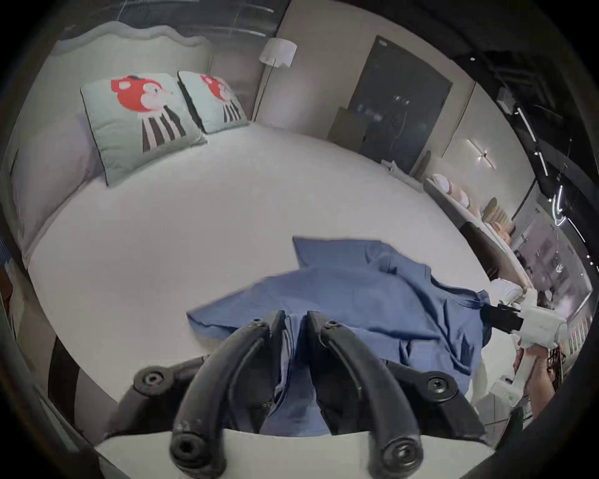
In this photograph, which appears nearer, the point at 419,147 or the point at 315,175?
the point at 315,175

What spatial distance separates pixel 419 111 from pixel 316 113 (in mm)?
1694

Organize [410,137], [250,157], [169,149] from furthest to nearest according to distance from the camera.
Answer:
[410,137]
[250,157]
[169,149]

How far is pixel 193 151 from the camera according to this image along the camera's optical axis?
491 mm

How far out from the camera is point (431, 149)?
2.268 metres

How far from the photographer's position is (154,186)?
1.035ft

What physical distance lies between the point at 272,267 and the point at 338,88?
286.7 centimetres

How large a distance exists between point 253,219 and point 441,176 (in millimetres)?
3216

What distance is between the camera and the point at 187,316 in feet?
0.568

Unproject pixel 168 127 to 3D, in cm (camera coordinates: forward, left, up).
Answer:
(37.3, 40.7, 34.6)

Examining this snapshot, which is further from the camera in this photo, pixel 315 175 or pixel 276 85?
pixel 276 85

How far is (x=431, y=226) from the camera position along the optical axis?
2.105 ft

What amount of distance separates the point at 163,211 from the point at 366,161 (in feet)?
3.906

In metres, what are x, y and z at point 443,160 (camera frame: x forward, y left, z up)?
(2.220, -2.507, 1.381)

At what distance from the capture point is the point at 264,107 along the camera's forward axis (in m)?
2.192

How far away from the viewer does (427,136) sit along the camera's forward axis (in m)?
2.144

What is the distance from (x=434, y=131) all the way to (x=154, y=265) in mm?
3603

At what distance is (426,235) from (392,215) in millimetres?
162

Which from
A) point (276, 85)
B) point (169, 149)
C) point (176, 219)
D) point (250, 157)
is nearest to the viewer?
point (176, 219)

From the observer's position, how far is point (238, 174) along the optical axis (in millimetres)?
446

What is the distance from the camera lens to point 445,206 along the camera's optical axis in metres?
1.811

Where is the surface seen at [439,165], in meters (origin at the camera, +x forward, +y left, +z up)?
(2.223, -2.368, 1.258)

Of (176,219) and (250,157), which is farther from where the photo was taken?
(250,157)
